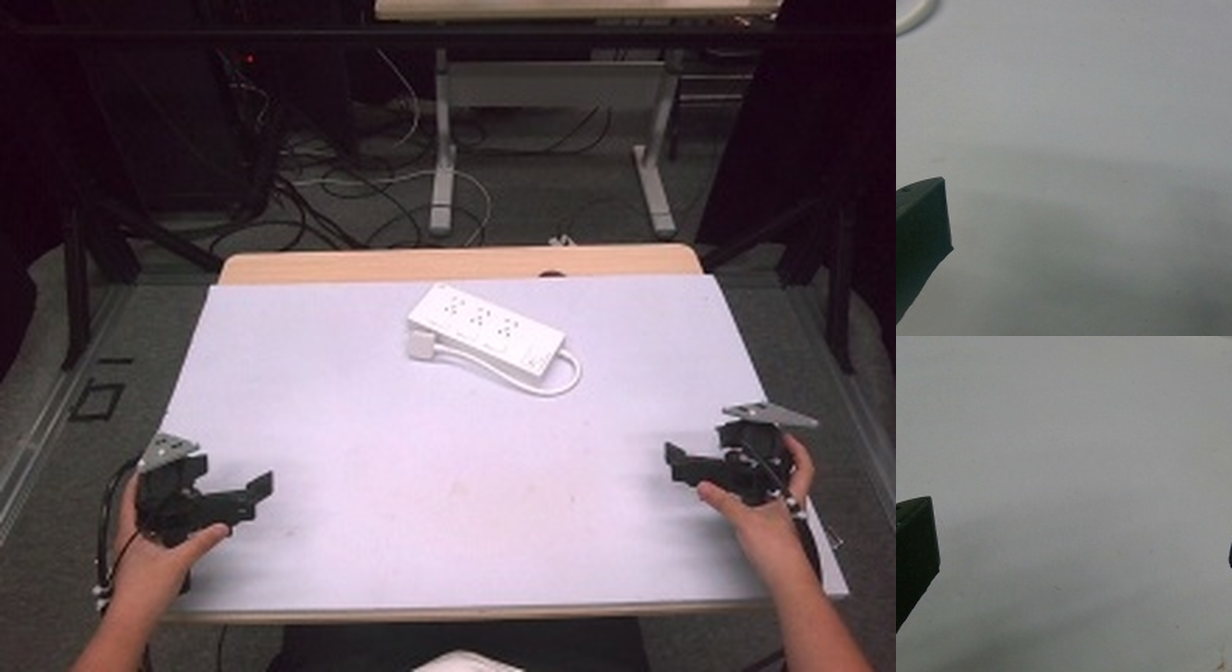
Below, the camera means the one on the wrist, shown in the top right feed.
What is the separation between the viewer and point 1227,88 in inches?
6.32

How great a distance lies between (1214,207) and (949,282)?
0.111 metres

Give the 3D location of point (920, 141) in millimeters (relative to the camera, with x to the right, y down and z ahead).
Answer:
(-72, -13, 153)

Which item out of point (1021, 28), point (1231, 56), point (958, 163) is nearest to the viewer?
point (958, 163)

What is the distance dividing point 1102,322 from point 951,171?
92mm

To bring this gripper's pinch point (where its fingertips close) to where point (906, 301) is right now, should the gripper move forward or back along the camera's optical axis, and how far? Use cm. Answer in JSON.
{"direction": "back", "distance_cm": 4.2}

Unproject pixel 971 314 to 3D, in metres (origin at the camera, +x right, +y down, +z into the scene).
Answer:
(-0.034, 0.054, 0.111)

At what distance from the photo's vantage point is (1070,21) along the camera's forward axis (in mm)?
196

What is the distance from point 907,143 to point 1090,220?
9.8 cm

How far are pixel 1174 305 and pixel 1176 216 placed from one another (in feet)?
0.115

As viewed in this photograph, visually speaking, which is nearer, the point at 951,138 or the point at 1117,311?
the point at 1117,311

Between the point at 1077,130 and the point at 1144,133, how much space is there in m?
0.033

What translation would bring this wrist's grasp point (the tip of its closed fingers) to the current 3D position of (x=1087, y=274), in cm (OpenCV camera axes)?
(-0.1, 3.5, 0.4)

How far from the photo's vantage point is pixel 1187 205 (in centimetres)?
12.8

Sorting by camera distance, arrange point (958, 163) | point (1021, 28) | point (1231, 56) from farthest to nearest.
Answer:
point (1021, 28), point (1231, 56), point (958, 163)

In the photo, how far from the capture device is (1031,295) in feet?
0.372

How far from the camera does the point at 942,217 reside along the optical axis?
0.085m

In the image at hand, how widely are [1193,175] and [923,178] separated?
123 millimetres

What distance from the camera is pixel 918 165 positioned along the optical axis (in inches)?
5.71

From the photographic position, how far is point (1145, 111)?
0.155m

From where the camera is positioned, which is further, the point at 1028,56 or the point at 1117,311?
the point at 1028,56

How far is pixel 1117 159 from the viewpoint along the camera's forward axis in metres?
0.142

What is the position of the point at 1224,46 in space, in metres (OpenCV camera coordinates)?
(0.095, -0.072, 0.177)

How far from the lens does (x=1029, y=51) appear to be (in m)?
0.183

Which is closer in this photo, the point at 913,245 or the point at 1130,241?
the point at 913,245

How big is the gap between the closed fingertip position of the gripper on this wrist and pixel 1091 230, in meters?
0.023

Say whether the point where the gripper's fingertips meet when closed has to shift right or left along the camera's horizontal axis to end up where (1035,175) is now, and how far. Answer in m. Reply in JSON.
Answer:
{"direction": "left", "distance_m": 0.023}
